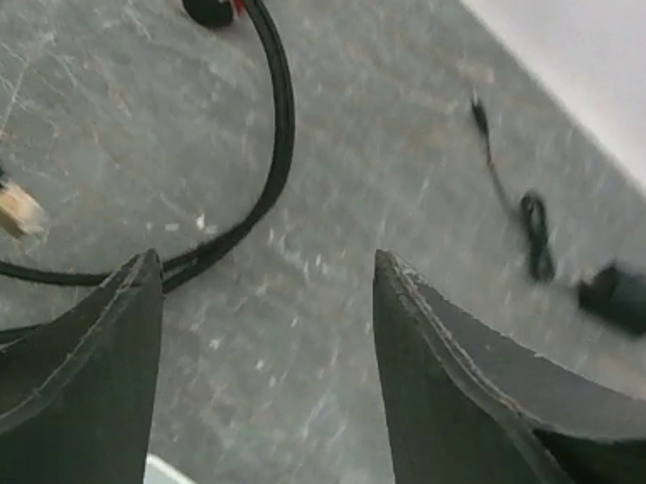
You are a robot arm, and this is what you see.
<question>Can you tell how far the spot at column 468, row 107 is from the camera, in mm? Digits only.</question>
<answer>547</answer>
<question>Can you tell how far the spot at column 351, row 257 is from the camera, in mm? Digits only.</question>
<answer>439</answer>
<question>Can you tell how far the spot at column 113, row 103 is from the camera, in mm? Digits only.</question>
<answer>411</answer>
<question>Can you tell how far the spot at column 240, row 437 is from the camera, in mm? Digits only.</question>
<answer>362</answer>
